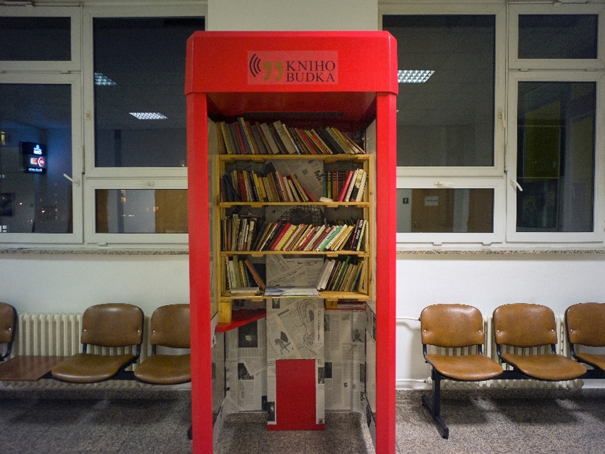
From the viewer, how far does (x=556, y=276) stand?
3192mm

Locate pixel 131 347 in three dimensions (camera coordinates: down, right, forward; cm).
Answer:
(107, -153, 312)

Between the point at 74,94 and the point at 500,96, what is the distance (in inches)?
158

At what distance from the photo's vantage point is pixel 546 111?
332cm

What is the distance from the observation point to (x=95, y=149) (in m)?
3.33

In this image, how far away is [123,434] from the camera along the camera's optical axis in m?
2.67

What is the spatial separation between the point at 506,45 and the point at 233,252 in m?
3.14

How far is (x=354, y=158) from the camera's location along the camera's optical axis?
8.24ft

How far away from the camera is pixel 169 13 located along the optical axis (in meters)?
3.25

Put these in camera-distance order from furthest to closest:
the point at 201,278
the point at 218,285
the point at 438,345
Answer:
the point at 438,345 → the point at 218,285 → the point at 201,278

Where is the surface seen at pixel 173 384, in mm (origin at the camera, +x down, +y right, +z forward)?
(1328, -1087, 2941)

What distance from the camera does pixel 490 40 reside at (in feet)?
10.7

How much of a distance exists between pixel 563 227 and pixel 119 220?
4.27 meters

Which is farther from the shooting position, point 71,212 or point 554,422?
point 71,212

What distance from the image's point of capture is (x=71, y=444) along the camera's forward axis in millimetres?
2558

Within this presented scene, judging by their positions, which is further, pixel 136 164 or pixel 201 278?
pixel 136 164

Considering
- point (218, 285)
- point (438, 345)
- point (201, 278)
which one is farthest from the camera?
point (438, 345)

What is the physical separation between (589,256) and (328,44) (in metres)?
3.05

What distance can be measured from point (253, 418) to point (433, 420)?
147 centimetres

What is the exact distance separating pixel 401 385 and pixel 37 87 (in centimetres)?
444

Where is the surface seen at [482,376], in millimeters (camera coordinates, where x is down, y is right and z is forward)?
(1106, 1333, 2583)

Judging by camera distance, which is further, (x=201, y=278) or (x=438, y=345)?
(x=438, y=345)

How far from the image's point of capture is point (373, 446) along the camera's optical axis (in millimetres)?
2538
